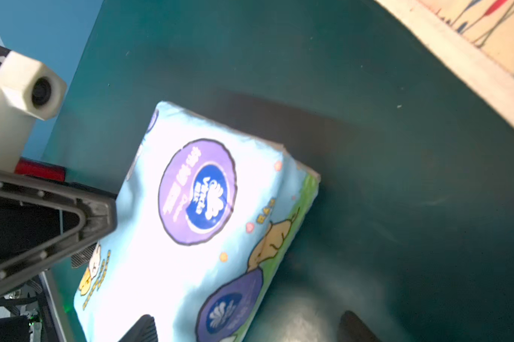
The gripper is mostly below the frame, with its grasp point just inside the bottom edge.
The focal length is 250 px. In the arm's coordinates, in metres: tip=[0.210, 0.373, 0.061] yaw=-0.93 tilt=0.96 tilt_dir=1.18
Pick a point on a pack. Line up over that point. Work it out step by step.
Pack: at (192, 225)
Where the gripper would land: (297, 321)
Offset right in the picture ≈ -0.020 m
Offset up in the picture ≈ 0.041 m
Picture right, in the arm's axes = (cos(yaw), sin(yaw)) = (cos(-0.93), sin(-0.93)) = (0.598, -0.802)
Picture up, in the arm's axes = (-sin(yaw), cos(yaw)) = (0.802, 0.598)
Move = offset right × picture right + offset up × picture up = -0.020 × (0.598, -0.802) + 0.041 × (0.802, 0.598) = (0.021, 0.041) m
Target = tip + move = (0.210, 0.373) + (0.021, 0.041) = (0.231, 0.414) m
Distance to move = √(0.021² + 0.041²) = 0.046 m
Lined up before moving (within 0.02 m)? 0.046 ≥ 0.02, so no
